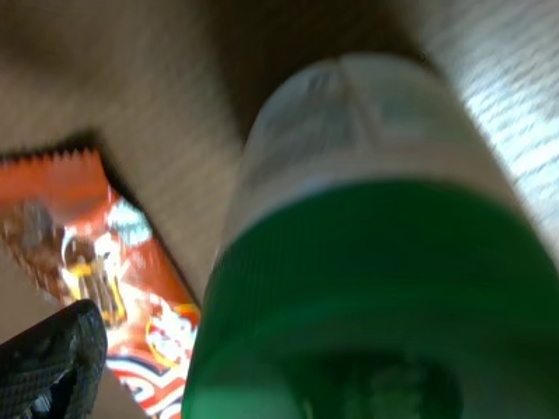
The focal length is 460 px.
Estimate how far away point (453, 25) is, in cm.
12.1
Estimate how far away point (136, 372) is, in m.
0.163
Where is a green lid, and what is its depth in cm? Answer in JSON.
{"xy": [390, 313], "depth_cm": 5.6}
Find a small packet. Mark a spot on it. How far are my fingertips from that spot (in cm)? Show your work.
Where the fingertips would meet: at (324, 331), depth ~ 9.5 cm
Small packet: at (69, 227), depth ~ 14.2 cm
Ahead = object depth - fingertip depth = 14.2 - 9.5 = 4.7 cm
Right of the fingertips ~ -8.0 cm
Down from the fingertips ~ -1.5 cm
Distance = sqrt(ahead**2 + right**2 + down**2) = sqrt(4.7**2 + (-8.0)**2 + (-1.5)**2) = 9.4 cm
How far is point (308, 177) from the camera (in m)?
0.076
